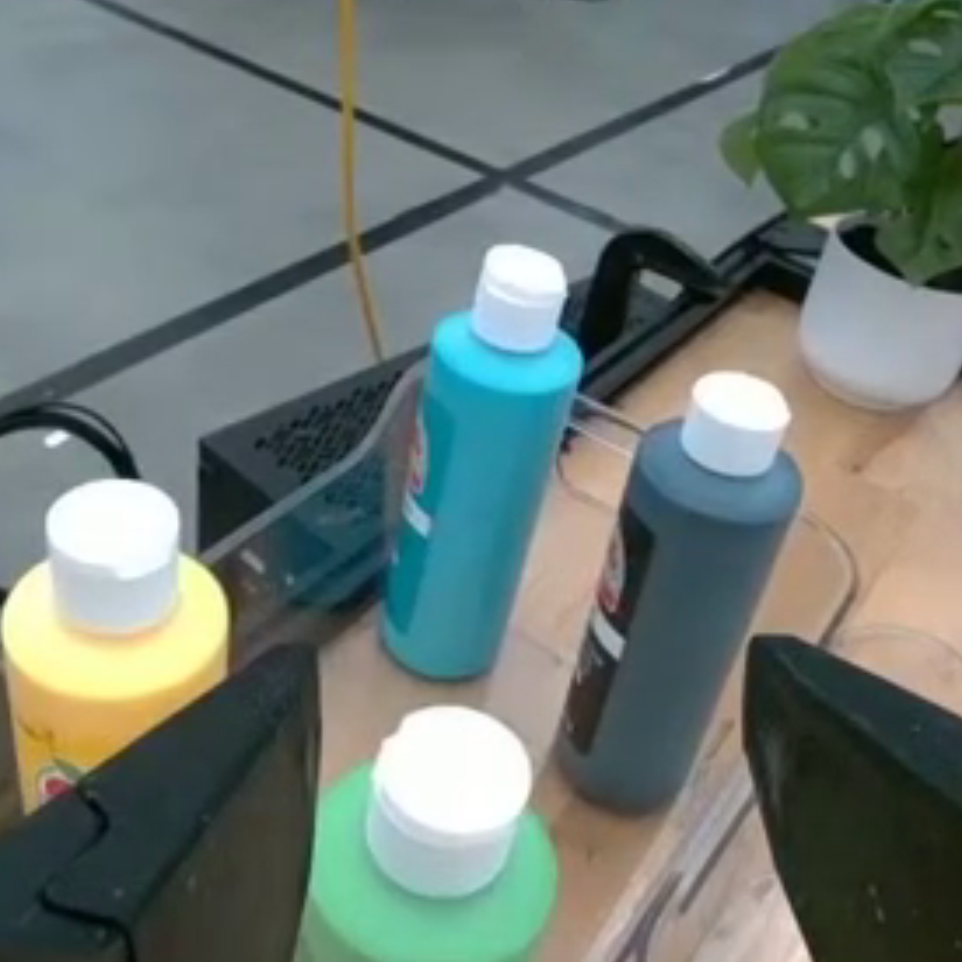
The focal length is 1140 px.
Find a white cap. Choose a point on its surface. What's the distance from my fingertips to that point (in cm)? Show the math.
Where the fingertips would meet: pixel (523, 673), depth ~ 11.0 cm
White cap: pixel (453, 778), depth ~ 19.8 cm
Ahead = object depth - fingertip depth = 19.8 - 11.0 = 8.8 cm
Right of the fingertips ~ -0.4 cm
Down from the fingertips ~ 3.4 cm
Straight-line distance = sqrt(ahead**2 + right**2 + down**2) = sqrt(8.8**2 + (-0.4)**2 + 3.4**2) = 9.4 cm
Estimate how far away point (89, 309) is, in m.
2.168
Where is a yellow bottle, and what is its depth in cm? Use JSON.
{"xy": [117, 610], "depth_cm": 23.7}
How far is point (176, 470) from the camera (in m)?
1.843
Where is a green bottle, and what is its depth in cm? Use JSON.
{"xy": [435, 855], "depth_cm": 19.7}
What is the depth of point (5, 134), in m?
2.707
